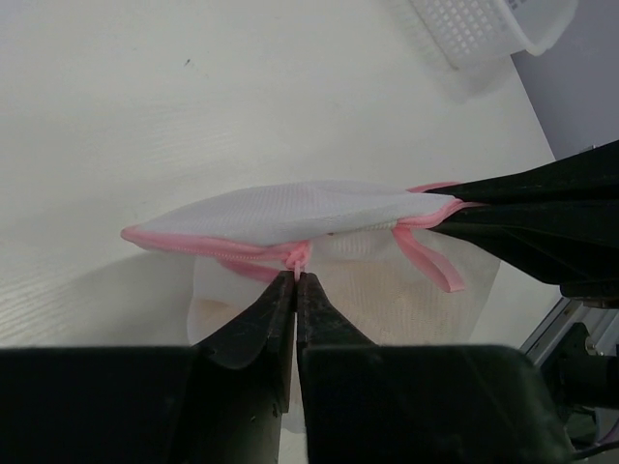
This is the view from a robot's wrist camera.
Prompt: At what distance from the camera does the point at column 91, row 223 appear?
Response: 24.6 cm or so.

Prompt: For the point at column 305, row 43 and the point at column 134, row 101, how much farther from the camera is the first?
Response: The point at column 305, row 43 is farther by 10.7 cm.

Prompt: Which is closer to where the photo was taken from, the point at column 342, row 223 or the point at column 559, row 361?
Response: That's the point at column 342, row 223.

